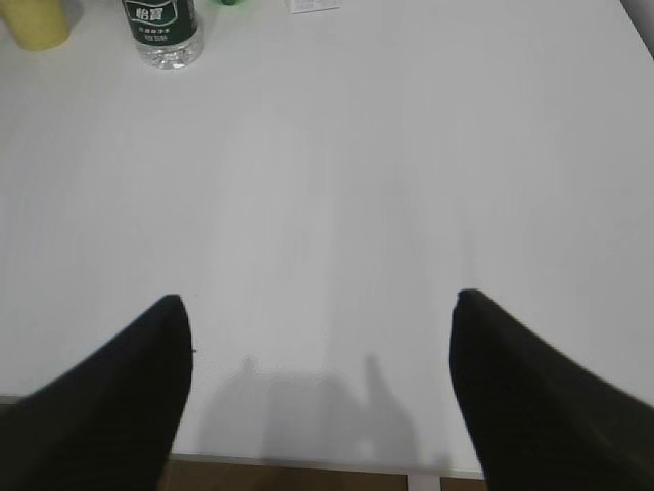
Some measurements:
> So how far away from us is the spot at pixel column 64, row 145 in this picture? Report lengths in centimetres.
approximately 39.5 centimetres
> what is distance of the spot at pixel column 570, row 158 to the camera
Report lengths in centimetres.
approximately 37.2 centimetres
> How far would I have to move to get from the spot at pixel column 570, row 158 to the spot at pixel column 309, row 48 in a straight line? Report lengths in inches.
approximately 9.5 inches
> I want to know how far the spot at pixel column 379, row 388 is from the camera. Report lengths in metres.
approximately 0.279 metres
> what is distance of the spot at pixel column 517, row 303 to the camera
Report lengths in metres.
approximately 0.306 metres
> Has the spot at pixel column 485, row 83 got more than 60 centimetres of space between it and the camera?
no
